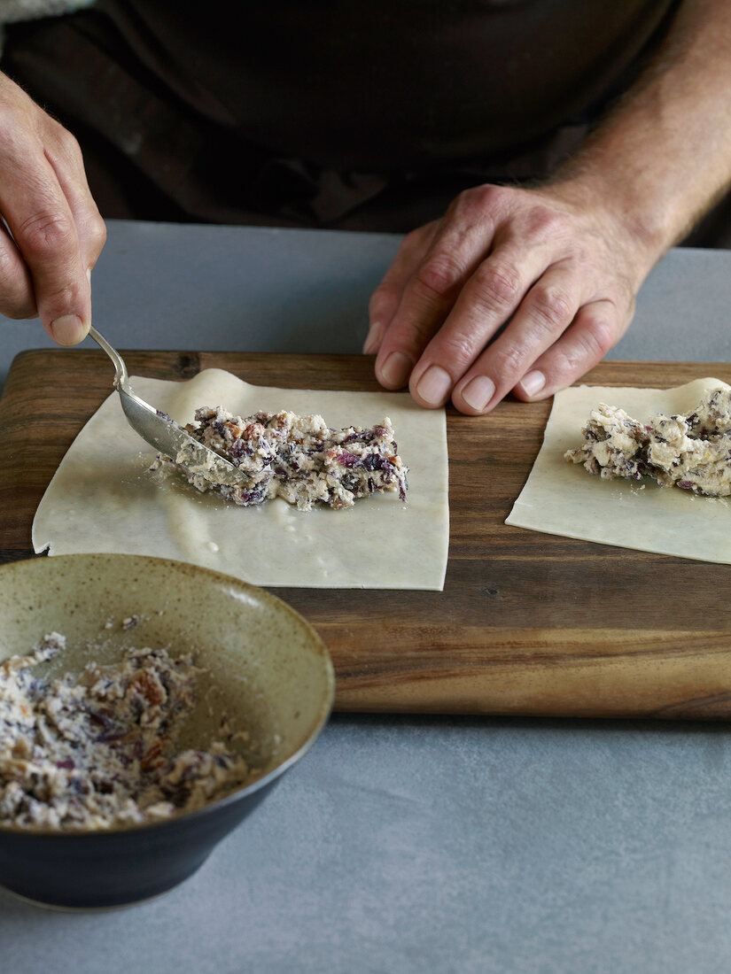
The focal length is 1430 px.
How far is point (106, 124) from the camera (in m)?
0.73
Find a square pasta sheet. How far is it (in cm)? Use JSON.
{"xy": [267, 529], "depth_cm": 50.0}
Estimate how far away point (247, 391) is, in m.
0.58
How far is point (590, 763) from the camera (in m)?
0.42
